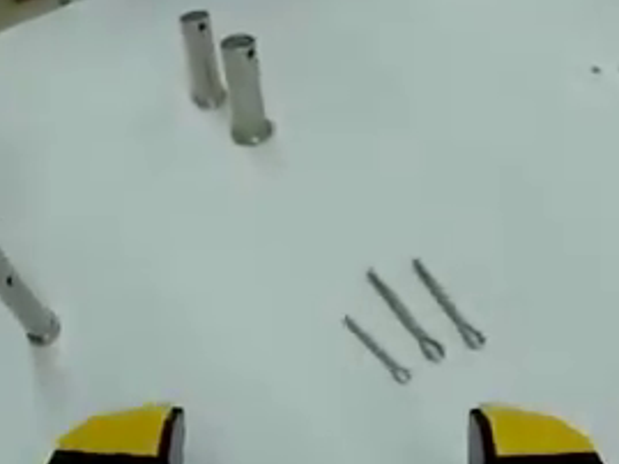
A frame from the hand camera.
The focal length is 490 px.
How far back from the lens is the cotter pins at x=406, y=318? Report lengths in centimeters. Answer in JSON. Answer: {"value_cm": 20.2}
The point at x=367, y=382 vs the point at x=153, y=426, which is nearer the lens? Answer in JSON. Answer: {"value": "point at x=153, y=426"}
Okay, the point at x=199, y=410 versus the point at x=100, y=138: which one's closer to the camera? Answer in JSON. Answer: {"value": "point at x=199, y=410"}
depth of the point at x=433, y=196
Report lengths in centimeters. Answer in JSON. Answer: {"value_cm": 25.2}
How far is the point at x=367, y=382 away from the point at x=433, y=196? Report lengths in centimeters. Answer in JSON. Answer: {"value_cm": 11.2}
